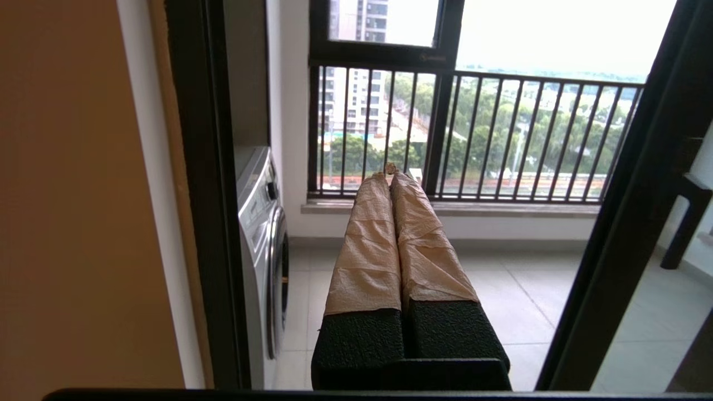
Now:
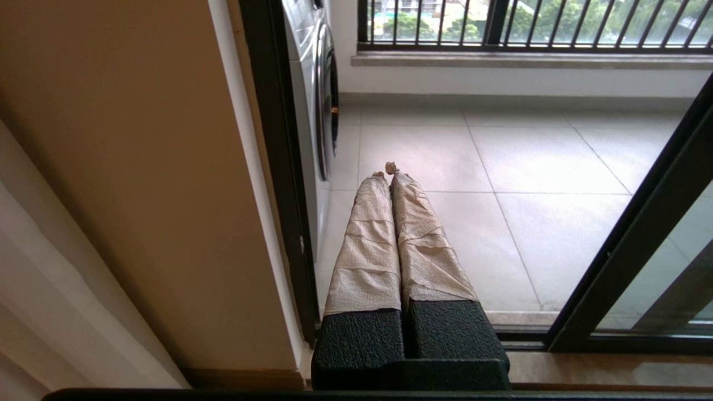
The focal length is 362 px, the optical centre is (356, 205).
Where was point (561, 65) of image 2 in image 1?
[489, 214]
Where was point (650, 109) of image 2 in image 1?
[567, 252]
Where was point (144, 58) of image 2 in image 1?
[99, 347]
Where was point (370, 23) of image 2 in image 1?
[319, 175]
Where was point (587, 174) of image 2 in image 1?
[525, 322]
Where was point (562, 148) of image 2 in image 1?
[500, 294]
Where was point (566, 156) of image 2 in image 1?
[504, 302]
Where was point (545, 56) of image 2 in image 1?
[474, 206]
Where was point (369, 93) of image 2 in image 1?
[318, 237]
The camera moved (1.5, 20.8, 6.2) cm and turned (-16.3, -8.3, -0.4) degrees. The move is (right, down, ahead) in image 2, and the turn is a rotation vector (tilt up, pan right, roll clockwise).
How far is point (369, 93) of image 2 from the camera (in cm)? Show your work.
In image 1: (318, 237)
Lens distortion: small
Without the rotation = (318, 237) rotated by (16.3, 8.3, 0.4) degrees = (371, 133)
Disparity in y = 133 - 93 = 40 px
Pixels from centre = 133 - 205 = -72 px
Depth = (focal length * move down - pixels from centre * move ahead) / disparity = (362 * 20.8 - (-72) * 6.2) / 40 = (7529.6 - (-446.4)) / 40 = 7976 / 40 = 199.4 cm
